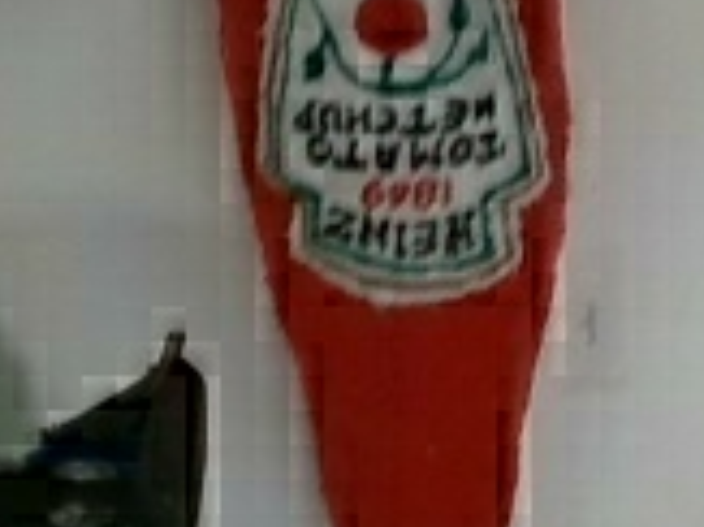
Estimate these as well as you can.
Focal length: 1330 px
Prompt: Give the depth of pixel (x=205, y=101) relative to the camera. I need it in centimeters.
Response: Estimated at 32.0 centimeters.

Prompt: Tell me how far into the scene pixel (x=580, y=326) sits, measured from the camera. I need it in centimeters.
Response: 31.5 centimeters.

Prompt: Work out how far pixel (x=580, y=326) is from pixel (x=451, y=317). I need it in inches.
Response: Roughly 1.5 inches.

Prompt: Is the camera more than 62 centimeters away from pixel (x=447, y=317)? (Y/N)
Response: N

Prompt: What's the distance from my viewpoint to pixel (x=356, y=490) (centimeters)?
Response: The camera is 29.5 centimeters from pixel (x=356, y=490).

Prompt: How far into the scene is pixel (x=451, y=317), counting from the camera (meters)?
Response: Maybe 0.293 meters.

